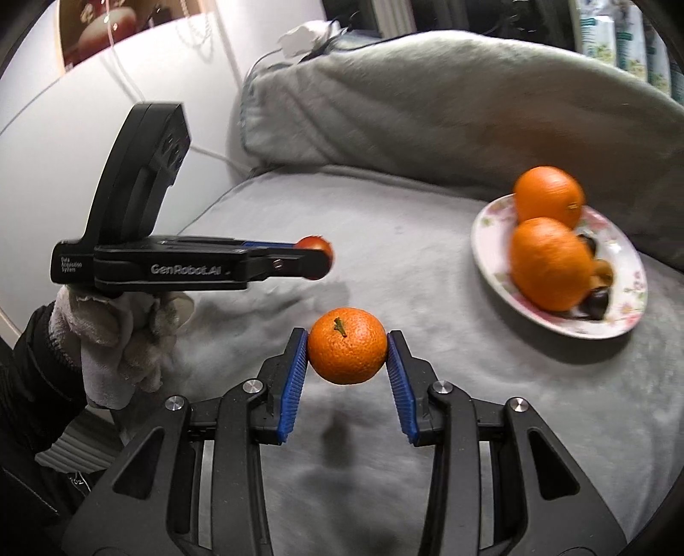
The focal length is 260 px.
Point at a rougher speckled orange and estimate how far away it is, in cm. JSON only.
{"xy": [352, 359], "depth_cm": 10.2}
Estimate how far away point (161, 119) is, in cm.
9.4
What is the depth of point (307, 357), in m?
0.113
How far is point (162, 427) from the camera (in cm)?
5.2
